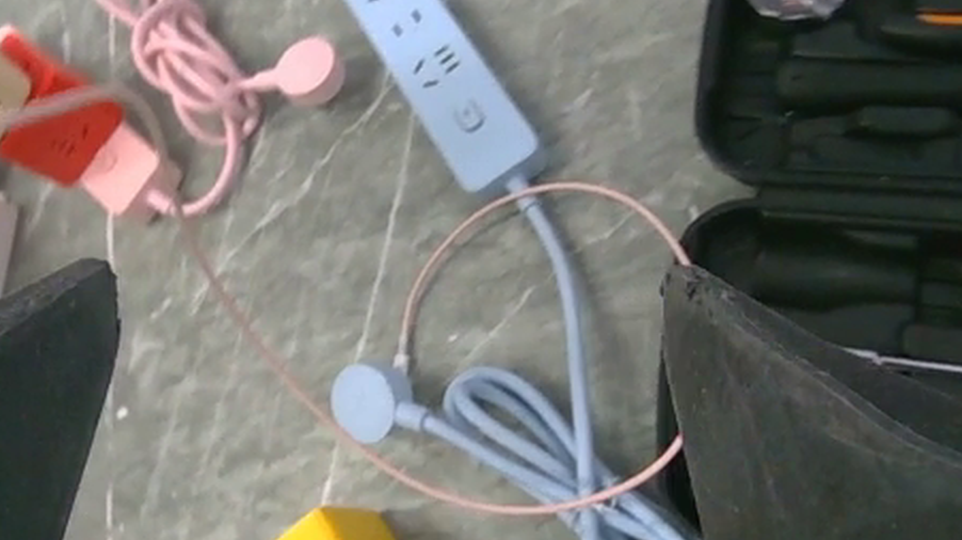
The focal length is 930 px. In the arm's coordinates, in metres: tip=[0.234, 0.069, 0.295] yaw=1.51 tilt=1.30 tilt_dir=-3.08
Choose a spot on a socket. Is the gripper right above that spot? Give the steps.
Socket: pixel (468, 116)
Going straight down, the gripper lands at: (693, 453)
Offset right in the picture ≈ -0.088 m
Offset up in the picture ≈ 0.164 m
Picture right, in the arm's axes = (cos(yaw), sin(yaw)) = (cos(1.51), sin(1.51)) = (0.061, 0.998)
Picture up, in the arm's axes = (-sin(yaw), cos(yaw)) = (-0.998, 0.061)
Move = offset right * picture right + offset up * picture up = -0.088 * (0.061, 0.998) + 0.164 * (-0.998, 0.061) = (-0.169, -0.078) m
New position = tip + move = (0.234, 0.069) + (-0.169, -0.078) = (0.065, -0.009) m
Distance to move = sqrt((-0.169)^2 + (-0.078)^2) = 0.186 m
Lined up (within 0.02 m)? 0.186 >= 0.02, so no
